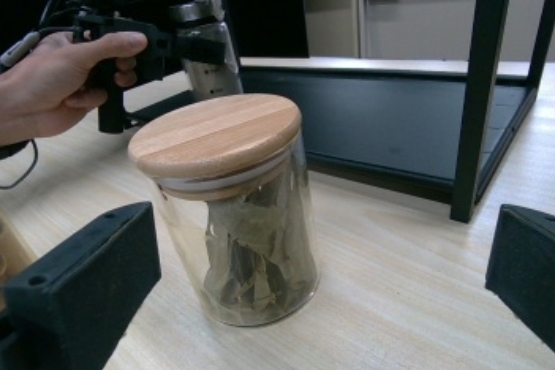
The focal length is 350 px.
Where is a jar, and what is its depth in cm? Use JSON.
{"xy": [218, 154], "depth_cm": 9.4}
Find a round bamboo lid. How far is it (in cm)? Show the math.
Pixel: (226, 133)
Edge pixels: (132, 159), (299, 117)
Apparent size = sqrt((299 - 132)^2 + (159 - 117)^2) = 172 px
True size: about 5.1 cm
Depth = focal length * true size / apparent size = 350 * 5.1 / 172 = 10.4 cm
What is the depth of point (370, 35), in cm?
167.7
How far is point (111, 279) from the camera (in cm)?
7.2
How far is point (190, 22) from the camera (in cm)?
33.9
